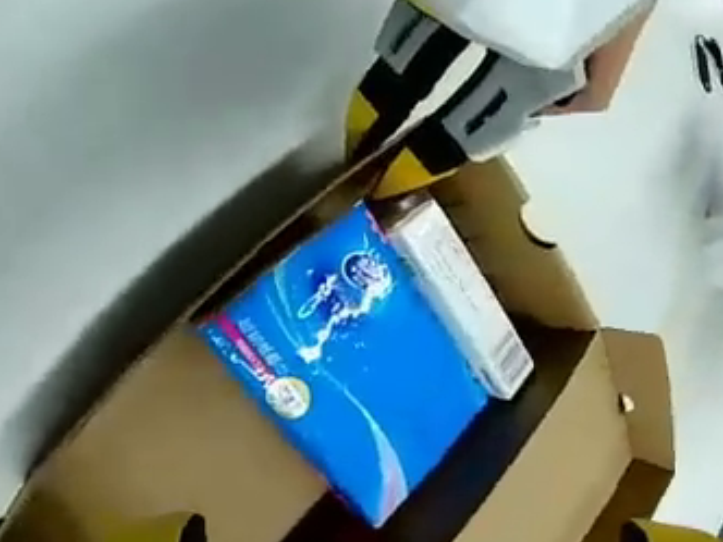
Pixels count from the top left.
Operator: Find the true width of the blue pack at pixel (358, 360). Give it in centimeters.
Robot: Around 9.2 centimeters, I'd say.
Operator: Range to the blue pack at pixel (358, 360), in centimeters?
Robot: The blue pack at pixel (358, 360) sits about 20.7 centimeters away.
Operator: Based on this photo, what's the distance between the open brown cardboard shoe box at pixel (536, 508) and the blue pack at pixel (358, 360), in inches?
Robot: ~5.5 inches
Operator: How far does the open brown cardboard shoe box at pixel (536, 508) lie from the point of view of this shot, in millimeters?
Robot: Approximately 242 millimeters.
